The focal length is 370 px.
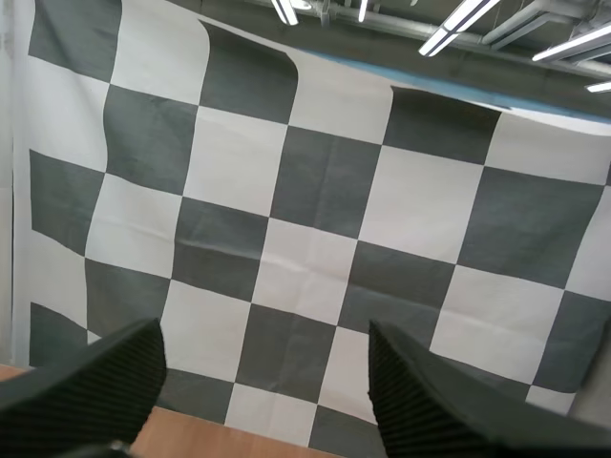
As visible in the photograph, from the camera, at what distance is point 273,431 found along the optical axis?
66.9 cm

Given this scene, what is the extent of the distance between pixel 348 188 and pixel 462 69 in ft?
18.508

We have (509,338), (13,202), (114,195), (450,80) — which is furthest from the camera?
(450,80)

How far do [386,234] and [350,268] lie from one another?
82 mm

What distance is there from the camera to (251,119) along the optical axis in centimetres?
61.5

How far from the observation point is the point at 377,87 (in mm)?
573

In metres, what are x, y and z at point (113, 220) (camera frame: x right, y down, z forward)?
(-0.349, -0.021, 0.660)

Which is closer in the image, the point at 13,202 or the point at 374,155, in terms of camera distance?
the point at 374,155

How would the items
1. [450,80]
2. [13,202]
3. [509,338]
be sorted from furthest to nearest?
[450,80] > [13,202] > [509,338]

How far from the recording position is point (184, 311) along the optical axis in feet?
2.202

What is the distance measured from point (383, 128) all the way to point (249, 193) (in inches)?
9.61

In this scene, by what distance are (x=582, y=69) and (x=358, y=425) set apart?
206.25 inches

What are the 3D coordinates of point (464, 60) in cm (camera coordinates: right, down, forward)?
(224.4, -247.2, 525.5)

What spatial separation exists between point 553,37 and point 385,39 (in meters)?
2.096

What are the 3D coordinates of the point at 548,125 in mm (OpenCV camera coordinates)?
(345, -154, 525)

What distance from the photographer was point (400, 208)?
0.589 meters

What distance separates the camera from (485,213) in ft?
1.829

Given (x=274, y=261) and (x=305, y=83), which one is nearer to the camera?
(x=305, y=83)

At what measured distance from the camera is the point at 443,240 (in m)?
0.575

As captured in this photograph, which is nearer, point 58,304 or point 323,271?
point 323,271

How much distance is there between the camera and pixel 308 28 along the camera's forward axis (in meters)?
5.382

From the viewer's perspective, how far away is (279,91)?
603mm

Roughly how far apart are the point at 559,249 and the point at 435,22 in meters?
5.154
